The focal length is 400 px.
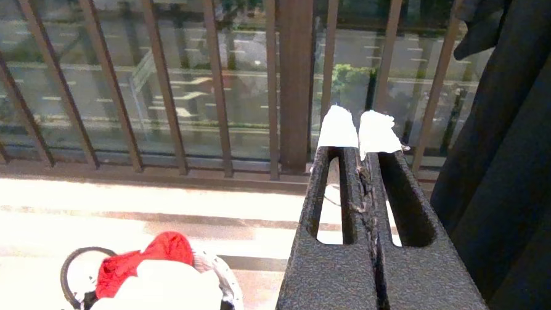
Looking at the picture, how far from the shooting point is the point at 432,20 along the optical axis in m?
0.787

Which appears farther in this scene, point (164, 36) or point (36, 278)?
point (36, 278)

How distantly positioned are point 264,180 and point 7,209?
707mm

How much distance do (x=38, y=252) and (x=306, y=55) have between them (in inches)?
42.08

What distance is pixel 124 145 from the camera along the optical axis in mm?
1169

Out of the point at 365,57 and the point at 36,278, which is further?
the point at 36,278

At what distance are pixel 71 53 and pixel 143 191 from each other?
0.417 m

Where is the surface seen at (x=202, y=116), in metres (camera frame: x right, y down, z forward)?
(-0.184, -0.100, 1.063)

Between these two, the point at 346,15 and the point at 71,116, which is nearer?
the point at 346,15

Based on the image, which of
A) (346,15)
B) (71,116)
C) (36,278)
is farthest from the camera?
(36,278)

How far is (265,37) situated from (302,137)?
0.293 m

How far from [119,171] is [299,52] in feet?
2.091

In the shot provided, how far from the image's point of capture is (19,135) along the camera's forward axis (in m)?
1.180

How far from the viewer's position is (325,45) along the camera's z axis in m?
0.858

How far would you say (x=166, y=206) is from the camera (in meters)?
1.161

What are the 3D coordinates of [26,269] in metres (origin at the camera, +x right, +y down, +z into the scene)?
(-0.762, 0.349, 1.351)

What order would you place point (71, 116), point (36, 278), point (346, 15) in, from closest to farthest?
point (346, 15) < point (71, 116) < point (36, 278)

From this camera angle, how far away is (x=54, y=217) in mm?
1267

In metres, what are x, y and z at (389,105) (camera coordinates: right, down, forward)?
(0.278, -0.121, 0.954)

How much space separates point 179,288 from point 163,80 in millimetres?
471

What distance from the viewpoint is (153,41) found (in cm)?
90.9

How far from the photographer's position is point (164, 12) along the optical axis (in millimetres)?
863

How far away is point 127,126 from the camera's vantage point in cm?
108.3
